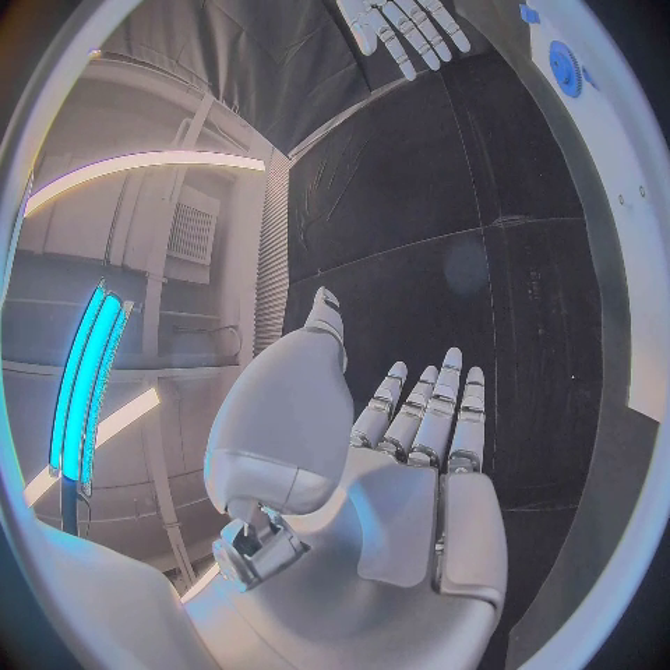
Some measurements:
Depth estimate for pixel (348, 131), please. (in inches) 33.3 inches
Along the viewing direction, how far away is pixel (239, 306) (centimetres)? 164.1 centimetres
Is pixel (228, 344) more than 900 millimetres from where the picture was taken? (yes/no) yes
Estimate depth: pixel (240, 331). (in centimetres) 163.7 centimetres
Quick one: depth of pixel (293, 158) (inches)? 45.6 inches
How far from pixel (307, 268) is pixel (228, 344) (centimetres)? 128.3 centimetres
